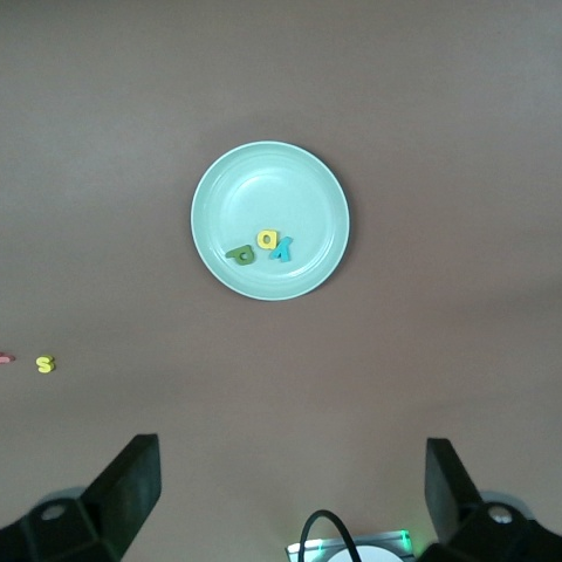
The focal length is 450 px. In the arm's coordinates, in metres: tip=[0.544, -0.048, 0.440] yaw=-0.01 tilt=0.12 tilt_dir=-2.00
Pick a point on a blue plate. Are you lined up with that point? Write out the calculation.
Blue plate: pixel (268, 184)
Going straight down, the gripper lands at: (331, 254)
Error right in the image: about -0.079 m
Error up in the image: about 0.088 m
Image right, in the arm's axes = (cos(yaw), sin(yaw)) = (cos(-0.01), sin(-0.01)) = (1.000, -0.010)
Image up, in the arm's axes = (-sin(yaw), cos(yaw)) = (0.010, 1.000)
Move = error right * image right + error up * image up = -0.079 * (1.000, -0.010) + 0.088 * (0.010, 1.000) = (-0.078, 0.089) m
Goal = tip + move = (0.544, -0.048) + (-0.078, 0.089) = (0.466, 0.041) m
Length of the move = sqrt((-0.078)^2 + 0.089^2) = 0.118 m
Lined up (within 0.02 m)? 0.118 >= 0.02, so no
